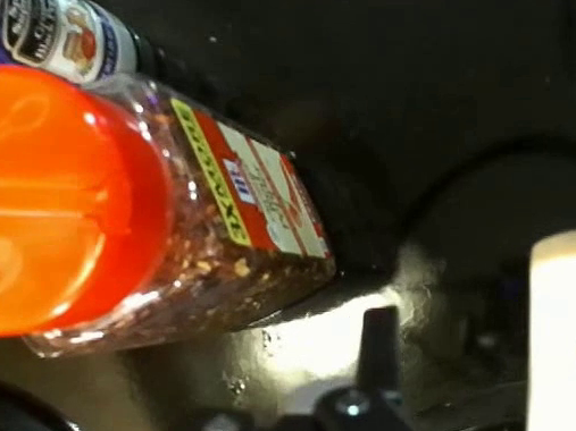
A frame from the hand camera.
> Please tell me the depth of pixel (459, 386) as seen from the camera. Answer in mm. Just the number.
302
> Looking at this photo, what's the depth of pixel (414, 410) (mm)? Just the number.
307
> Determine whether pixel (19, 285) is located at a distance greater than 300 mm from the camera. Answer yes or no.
no
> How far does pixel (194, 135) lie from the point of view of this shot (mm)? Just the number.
224
